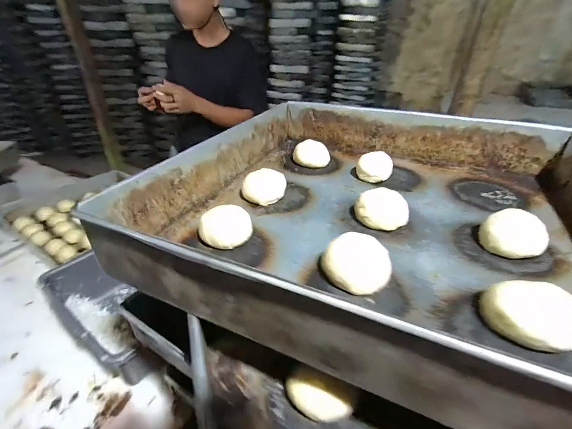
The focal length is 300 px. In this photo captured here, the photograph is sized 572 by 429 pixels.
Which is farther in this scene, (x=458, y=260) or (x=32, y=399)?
(x=32, y=399)

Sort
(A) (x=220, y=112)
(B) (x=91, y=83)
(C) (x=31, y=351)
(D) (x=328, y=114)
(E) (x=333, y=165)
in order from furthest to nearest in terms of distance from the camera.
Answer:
1. (B) (x=91, y=83)
2. (A) (x=220, y=112)
3. (C) (x=31, y=351)
4. (D) (x=328, y=114)
5. (E) (x=333, y=165)

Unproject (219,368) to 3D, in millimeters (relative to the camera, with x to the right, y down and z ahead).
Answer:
(-60, 136, 261)

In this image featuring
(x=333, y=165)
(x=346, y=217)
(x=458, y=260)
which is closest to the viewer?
(x=458, y=260)

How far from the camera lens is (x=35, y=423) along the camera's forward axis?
0.482 metres

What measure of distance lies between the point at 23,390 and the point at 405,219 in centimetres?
70.4

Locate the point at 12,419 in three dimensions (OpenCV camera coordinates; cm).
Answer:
(-46.3, 34.5, 48.5)

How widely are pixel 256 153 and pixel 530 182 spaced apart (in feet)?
1.272

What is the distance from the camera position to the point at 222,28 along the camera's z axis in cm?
114.7

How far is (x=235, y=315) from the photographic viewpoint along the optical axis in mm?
200

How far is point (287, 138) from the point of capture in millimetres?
553

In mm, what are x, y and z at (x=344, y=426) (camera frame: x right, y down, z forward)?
(43, 160, 227)

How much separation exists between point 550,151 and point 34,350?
0.944m

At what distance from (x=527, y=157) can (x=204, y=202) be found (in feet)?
1.462

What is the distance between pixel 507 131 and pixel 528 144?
0.106 ft

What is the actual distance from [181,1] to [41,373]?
3.683ft

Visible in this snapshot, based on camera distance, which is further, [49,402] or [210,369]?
[49,402]

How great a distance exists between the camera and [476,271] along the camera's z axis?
277 mm

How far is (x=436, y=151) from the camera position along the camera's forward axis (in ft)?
1.548

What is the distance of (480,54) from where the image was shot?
109.1 cm

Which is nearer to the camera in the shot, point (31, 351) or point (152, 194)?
point (152, 194)

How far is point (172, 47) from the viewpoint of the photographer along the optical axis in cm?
116.4

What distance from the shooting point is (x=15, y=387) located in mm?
521
